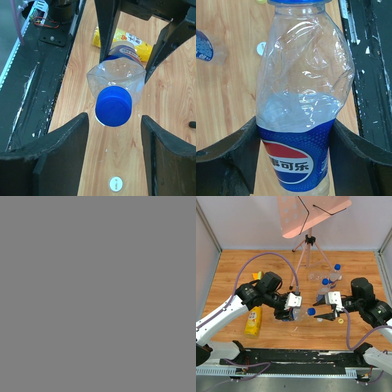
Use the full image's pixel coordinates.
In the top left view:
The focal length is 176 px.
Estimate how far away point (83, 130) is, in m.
0.126
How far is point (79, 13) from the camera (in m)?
0.542
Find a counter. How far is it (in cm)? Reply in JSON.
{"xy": [194, 94], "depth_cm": 54.9}
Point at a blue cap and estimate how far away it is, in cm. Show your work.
Location: (113, 105)
Opposite edges: (113, 85), (113, 126)
Size in the image = 126 − 85 = 41 px
Actual size ≈ 3.4 cm
Depth = focal length × actual size / size in the image = 176 × 3.4 / 41 = 14.6 cm
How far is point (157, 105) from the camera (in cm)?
49.5
